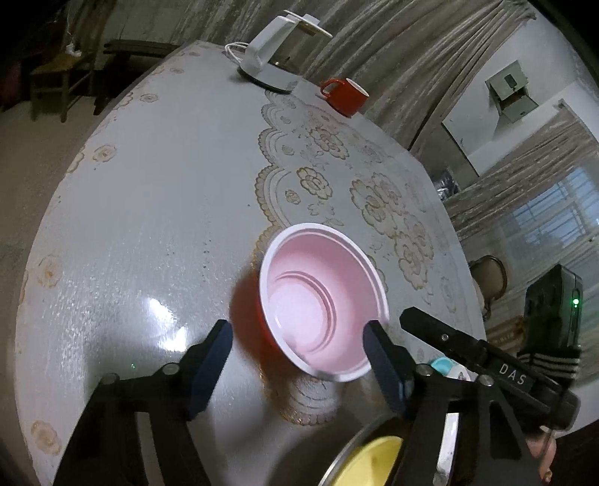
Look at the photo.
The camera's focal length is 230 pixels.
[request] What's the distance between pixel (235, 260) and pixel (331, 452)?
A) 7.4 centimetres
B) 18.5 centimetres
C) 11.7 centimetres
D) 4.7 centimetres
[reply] B
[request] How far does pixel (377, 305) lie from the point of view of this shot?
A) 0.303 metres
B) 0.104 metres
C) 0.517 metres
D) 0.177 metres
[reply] D
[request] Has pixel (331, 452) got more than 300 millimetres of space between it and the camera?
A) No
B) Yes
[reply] A
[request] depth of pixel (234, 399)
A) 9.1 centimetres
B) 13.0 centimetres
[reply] B
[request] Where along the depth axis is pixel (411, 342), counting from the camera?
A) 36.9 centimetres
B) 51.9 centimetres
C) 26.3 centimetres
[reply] C
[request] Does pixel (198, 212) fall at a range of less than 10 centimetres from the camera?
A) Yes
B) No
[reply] B
